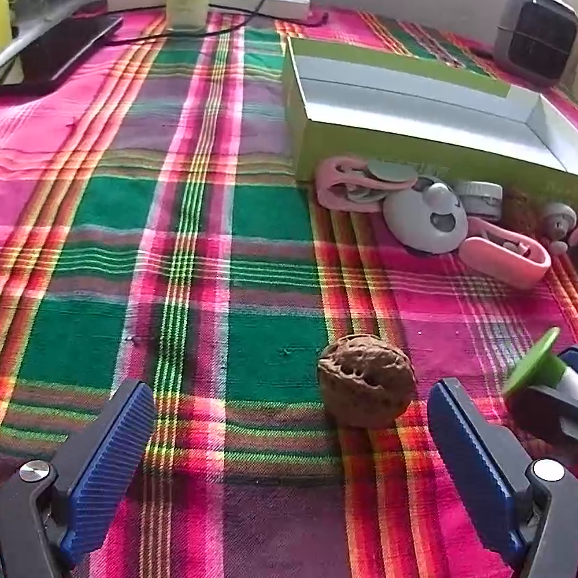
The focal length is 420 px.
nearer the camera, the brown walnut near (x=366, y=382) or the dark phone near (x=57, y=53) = brown walnut
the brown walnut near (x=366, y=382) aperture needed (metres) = 0.030
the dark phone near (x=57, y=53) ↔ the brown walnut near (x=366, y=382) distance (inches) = 13.7
